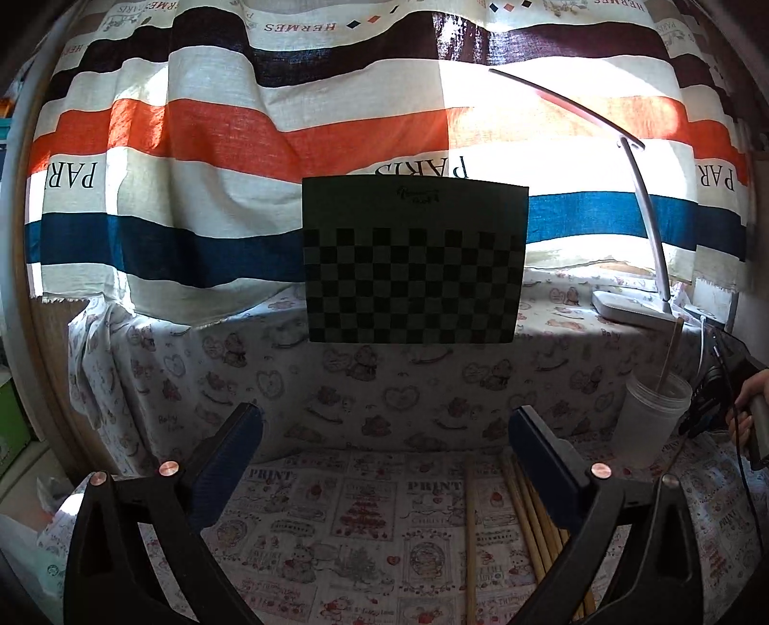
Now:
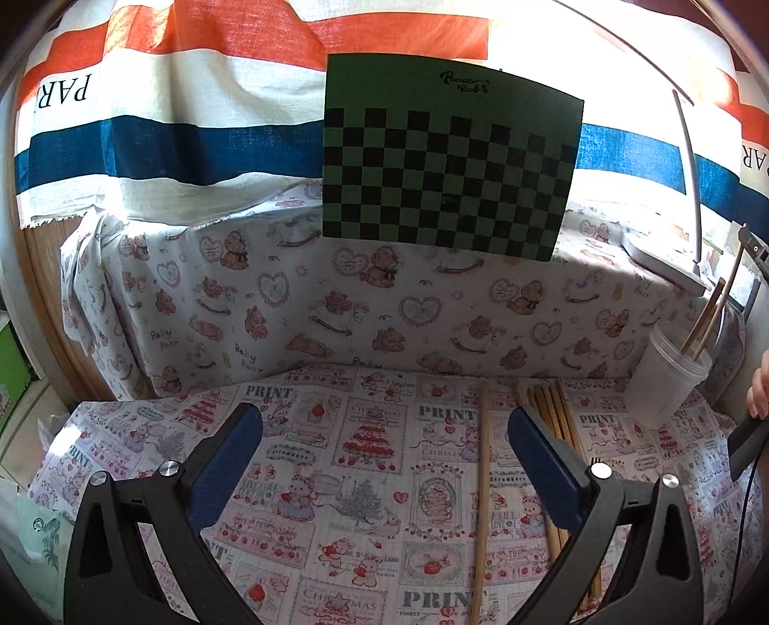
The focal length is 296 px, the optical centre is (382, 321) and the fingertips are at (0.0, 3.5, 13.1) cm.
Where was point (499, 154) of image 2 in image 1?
[454, 256]
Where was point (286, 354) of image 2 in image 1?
[285, 441]
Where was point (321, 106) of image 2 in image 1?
[301, 219]
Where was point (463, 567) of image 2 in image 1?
[455, 616]
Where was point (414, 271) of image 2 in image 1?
[392, 365]
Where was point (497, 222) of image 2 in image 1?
[459, 316]
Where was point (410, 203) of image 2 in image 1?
[381, 309]
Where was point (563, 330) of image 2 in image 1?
[538, 397]
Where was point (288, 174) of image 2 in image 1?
[278, 280]
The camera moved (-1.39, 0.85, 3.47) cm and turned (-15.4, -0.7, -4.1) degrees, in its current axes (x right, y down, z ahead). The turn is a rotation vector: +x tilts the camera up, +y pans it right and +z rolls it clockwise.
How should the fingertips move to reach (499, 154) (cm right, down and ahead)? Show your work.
Match in image 1: (454, 256)
Lens distortion: too large to triangulate
Depth ≈ 15.8 cm
Right of the camera ≈ 7.5 cm
Down from the camera ≈ -10.7 cm
Offset = (right, down, depth) − fingertips = (7.5, -10.7, 15.8) − (0.0, 3.5, 13.1) = (7.5, -14.2, 2.7) cm
Between the fingers? no
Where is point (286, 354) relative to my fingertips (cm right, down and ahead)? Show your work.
Match in image 1: (285, 441)
Lens distortion: too large to triangulate
Depth ≈ 28.7 cm
Right of the camera ≈ -9.7 cm
Down from the camera ≈ 3.3 cm
Offset = (right, down, depth) − fingertips = (-9.7, 3.3, 28.7) − (0.0, 3.5, 13.1) = (-9.7, -0.2, 15.6) cm
Between the fingers? no
